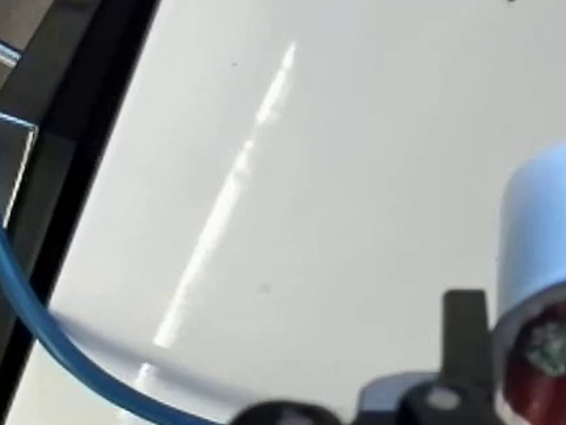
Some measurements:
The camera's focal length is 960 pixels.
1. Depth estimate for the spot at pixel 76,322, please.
Close to 14.9 inches.
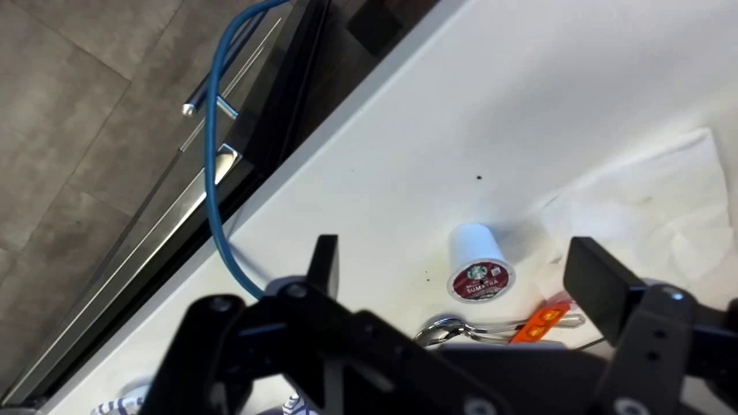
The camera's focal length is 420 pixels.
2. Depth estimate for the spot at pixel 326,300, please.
Close to 4.4 inches.
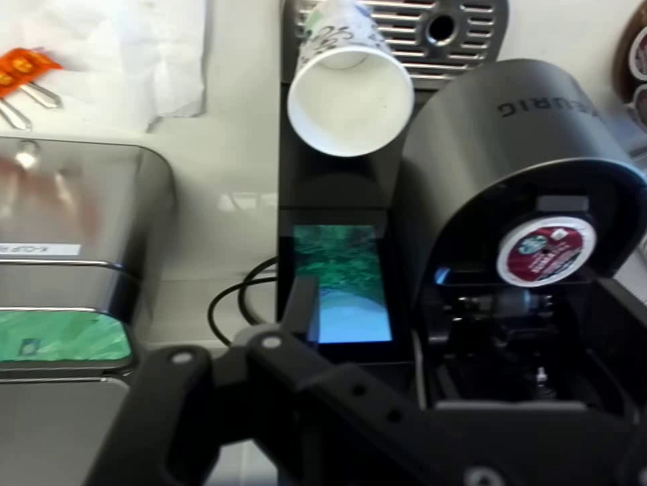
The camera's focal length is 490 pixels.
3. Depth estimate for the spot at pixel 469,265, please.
Close to 10.7 inches.
